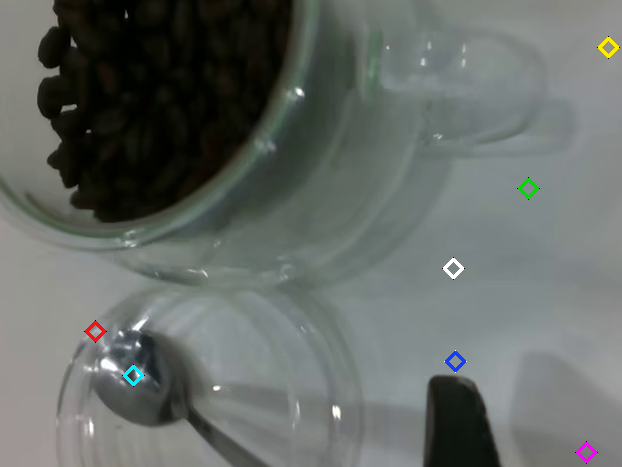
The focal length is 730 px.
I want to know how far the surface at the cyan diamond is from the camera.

about 22.7 cm

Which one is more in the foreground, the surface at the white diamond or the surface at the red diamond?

the surface at the white diamond

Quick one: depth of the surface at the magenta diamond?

about 18.0 cm

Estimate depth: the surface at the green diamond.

about 19.0 cm

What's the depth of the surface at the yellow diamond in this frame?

about 18.6 cm

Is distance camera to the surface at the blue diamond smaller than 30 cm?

yes

